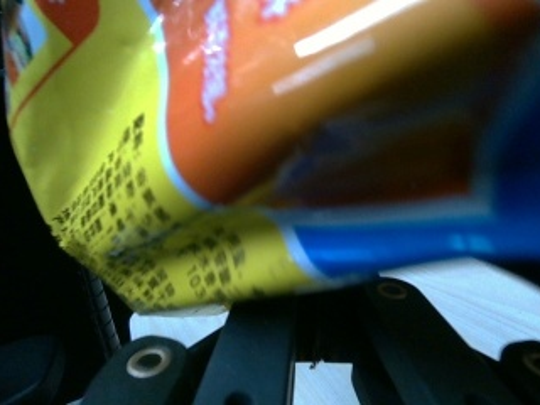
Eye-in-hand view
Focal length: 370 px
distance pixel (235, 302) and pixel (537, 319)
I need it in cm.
21.9 cm.
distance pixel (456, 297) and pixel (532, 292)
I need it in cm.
4.3 cm.
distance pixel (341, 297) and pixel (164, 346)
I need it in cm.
3.8 cm.
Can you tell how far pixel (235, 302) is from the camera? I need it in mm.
70 mm.
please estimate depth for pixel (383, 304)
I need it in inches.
2.7 in.
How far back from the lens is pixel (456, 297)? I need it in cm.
24.5 cm.
